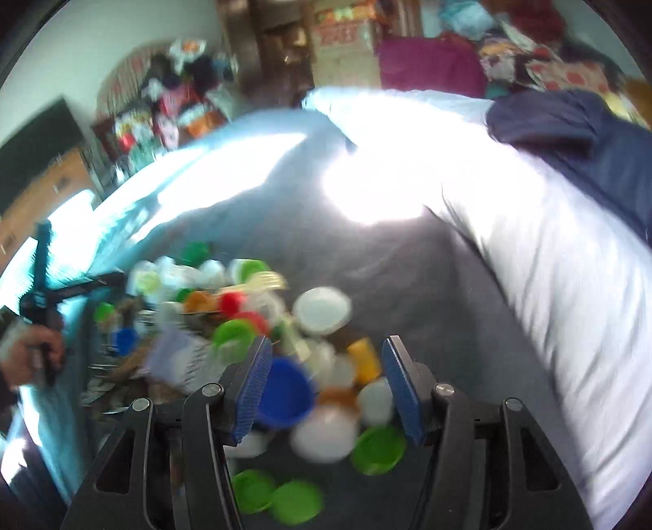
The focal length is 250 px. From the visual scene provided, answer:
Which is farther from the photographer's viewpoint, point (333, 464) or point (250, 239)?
point (250, 239)

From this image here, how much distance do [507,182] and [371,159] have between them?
1.023 feet

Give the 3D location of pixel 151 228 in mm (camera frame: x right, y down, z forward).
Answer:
(-322, -89, 379)

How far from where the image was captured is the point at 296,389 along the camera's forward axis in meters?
0.13

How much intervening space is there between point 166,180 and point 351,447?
2.402 feet

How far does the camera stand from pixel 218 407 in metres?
0.07

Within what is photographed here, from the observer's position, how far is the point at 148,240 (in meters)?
0.35

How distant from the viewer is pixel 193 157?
0.67 metres

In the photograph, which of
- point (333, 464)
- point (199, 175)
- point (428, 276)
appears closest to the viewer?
point (333, 464)

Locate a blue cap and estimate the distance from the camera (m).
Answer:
[285,394], 0.130 m

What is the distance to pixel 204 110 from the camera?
4.443 feet

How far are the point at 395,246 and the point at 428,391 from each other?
21.4cm

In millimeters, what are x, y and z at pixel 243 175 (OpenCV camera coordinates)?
(-166, -206, 464)

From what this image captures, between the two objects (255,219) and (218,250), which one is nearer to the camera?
(218,250)

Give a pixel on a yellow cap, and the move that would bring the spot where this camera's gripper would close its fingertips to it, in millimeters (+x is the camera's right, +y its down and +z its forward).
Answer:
[365,359], offset (26, 20, 32)

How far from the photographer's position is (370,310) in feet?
0.70

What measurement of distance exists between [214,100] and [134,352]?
204.5cm

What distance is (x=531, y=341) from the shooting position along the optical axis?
0.523ft

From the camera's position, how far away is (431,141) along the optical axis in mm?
271
